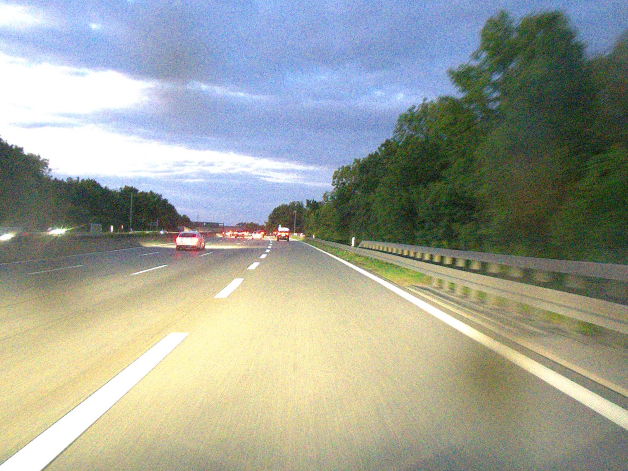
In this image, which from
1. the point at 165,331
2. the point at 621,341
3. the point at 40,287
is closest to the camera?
the point at 621,341

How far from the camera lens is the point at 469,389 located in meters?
6.66

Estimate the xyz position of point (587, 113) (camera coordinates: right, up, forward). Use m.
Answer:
(9.07, 3.85, 22.03)

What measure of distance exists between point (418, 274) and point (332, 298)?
542cm

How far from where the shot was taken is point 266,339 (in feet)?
31.4

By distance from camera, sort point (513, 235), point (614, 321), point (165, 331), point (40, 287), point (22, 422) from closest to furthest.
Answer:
point (22, 422)
point (614, 321)
point (165, 331)
point (40, 287)
point (513, 235)

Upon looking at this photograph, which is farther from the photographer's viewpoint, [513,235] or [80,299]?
[513,235]

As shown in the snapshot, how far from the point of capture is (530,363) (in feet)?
25.9

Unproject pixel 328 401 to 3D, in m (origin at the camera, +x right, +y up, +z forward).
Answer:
(0.13, -1.45, 6.08)

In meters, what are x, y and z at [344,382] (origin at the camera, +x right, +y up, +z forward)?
(0.32, -1.45, 6.92)

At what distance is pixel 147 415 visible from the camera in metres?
5.65

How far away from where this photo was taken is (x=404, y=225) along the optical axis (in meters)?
35.7

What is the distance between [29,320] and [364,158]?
5209 cm

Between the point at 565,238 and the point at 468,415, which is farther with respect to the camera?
the point at 565,238

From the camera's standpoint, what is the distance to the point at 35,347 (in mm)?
8888

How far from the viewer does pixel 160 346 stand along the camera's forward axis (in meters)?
8.99

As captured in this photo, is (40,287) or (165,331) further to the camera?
(40,287)

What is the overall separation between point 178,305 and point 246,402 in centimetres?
830

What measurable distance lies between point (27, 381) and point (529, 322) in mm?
7793

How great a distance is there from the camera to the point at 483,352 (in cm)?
880

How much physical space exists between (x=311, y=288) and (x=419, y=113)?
96.2ft

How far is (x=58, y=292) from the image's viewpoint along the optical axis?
1665 cm

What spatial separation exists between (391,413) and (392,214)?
102 ft
